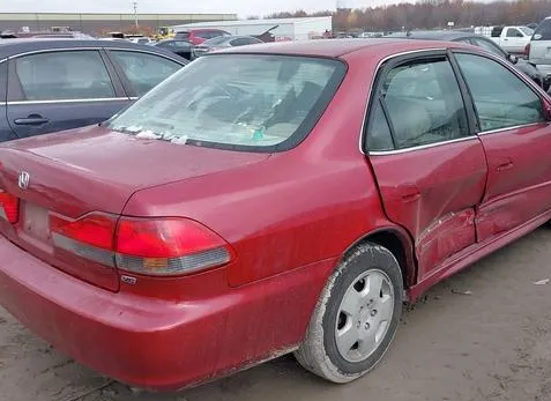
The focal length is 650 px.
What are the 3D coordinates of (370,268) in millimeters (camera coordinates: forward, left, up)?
(3065, -447, -321)

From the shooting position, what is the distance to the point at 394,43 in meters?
3.62

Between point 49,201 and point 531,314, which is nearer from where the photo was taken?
point 49,201

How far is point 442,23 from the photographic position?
223ft

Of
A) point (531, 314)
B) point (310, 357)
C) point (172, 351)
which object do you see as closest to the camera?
point (172, 351)

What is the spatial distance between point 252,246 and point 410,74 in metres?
1.58

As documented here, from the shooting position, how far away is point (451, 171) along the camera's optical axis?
345 centimetres

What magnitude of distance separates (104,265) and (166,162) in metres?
0.50

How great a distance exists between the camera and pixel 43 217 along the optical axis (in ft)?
9.10

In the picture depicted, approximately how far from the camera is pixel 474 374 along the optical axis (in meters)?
3.19

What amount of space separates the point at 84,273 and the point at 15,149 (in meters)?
0.84

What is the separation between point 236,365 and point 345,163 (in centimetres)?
100

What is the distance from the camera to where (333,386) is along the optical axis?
314cm

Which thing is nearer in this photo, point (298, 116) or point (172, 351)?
point (172, 351)

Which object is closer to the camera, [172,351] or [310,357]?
[172,351]

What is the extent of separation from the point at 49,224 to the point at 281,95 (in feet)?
4.07

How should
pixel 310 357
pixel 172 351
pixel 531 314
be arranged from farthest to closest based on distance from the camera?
pixel 531 314 > pixel 310 357 > pixel 172 351

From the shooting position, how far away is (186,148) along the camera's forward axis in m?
2.95

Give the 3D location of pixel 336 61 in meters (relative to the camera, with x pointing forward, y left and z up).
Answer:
(3.28, -0.31, 0.69)

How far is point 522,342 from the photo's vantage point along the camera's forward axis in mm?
3484

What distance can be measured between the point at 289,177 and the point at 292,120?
421 mm

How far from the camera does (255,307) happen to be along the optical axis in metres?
2.56

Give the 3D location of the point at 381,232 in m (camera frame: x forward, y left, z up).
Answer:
(3.14, -0.51, -0.16)
